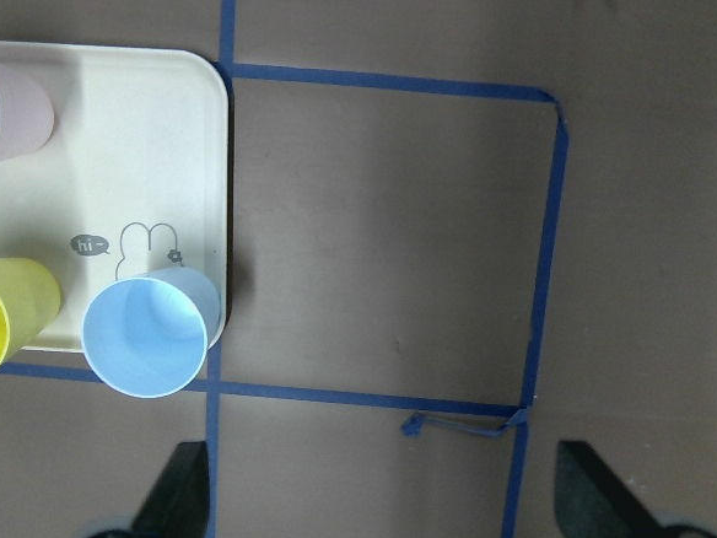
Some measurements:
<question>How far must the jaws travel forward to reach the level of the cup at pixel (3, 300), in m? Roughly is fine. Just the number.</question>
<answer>0.18</answer>
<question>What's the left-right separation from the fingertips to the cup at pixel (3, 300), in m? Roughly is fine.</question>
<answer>left: 0.22</answer>
